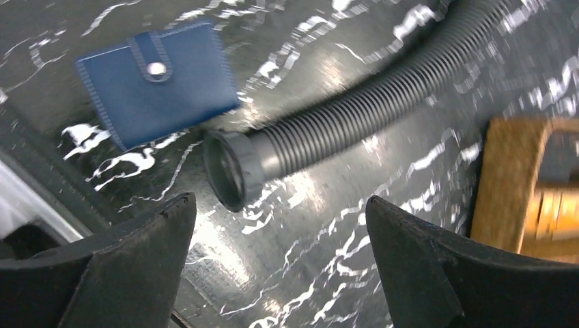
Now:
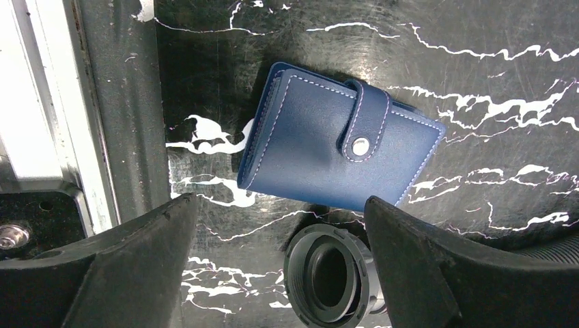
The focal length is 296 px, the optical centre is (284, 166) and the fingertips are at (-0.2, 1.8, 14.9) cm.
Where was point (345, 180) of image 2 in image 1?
[182, 99]
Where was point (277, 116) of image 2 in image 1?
[94, 88]
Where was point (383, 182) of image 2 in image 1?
[207, 84]
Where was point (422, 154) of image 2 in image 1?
[210, 44]
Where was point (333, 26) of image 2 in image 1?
[97, 21]
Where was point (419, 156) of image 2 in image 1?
[209, 47]
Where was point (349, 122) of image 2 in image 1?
[136, 61]
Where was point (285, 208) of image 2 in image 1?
[178, 150]
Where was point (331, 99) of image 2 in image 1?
[114, 56]
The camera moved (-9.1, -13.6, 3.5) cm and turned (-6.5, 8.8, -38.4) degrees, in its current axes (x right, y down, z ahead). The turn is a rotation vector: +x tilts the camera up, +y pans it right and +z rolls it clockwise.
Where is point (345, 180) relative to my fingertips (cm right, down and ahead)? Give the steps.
In image 1: (182, 99)
Lens distortion: small
Without the rotation = (182, 99) rotated by (6.5, -8.8, 38.4) degrees = (209, -10)
Parallax in y = -10 − 180 = -190 px
Pixels from centre = -10 − 166 = -176 px
Depth = (focal length × move down − pixels from centre × move ahead) ÷ parallax = (296 × (-13.6) − (-176) × 3.5) ÷ (-190) = (-4025.6 − (-616)) ÷ (-190) = -3409.6 ÷ (-190) = 17.9 cm
Right of the camera = (x − centre x) × depth ÷ focal length = (345 − 284) × 17.9 ÷ 296 = 3.7 cm
Down from the camera = (y − centre y) × depth ÷ focal length = (180 − 166) × 17.9 ÷ 296 = 0.8 cm
Offset = (right, down, depth) − fingertips = (3.7, 0.8, 17.9) − (-0.2, 1.8, 14.9) = (3.9, -1.0, 3.0) cm
If I closed now, would that point be between the fingertips? no
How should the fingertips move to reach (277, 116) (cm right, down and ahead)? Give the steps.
In image 1: (94, 88)
Lens distortion: small
Without the rotation = (94, 88) rotated by (6.5, -8.8, 38.4) degrees = (133, -94)
Parallax in y = -94 − 116 = -210 px
Pixels from centre = -94 − 166 = -260 px
Depth = (focal length × move down − pixels from centre × move ahead) ÷ parallax = (296 × (-13.6) − (-260) × 3.5) ÷ (-210) = (-4025.6 − (-910)) ÷ (-210) = -3115.6 ÷ (-210) = 14.8 cm
Right of the camera = (x − centre x) × depth ÷ focal length = (277 − 284) × 14.8 ÷ 296 = -0.4 cm
Down from the camera = (y − centre y) × depth ÷ focal length = (116 − 166) × 14.8 ÷ 296 = -2.5 cm
Offset = (right, down, depth) − fingertips = (-0.4, -2.5, 14.8) − (-0.2, 1.8, 14.9) = (-0.2, -4.3, -0.1) cm
If I closed now, would that point be between the fingertips? no
